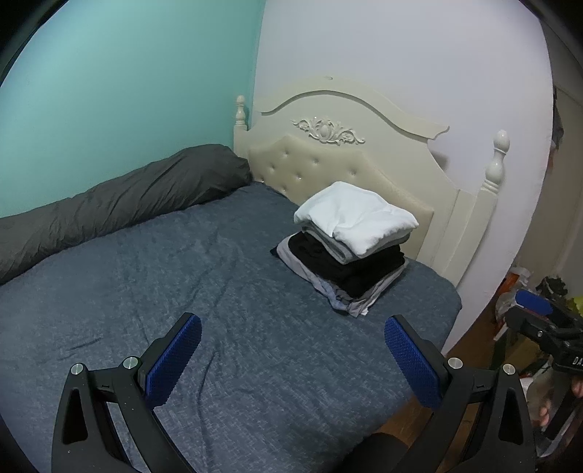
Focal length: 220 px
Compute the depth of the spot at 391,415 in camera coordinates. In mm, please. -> It's about 355 mm away.
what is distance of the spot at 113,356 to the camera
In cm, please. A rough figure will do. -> 39 cm, roughly.
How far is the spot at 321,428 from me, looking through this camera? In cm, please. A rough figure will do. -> It's roughly 33 cm from the lens.
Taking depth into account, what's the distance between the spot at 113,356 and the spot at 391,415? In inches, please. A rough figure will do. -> Best guess: 26 in.
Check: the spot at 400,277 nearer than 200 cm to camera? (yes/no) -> yes
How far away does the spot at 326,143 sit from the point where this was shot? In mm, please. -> It's roughly 892 mm from the lens.
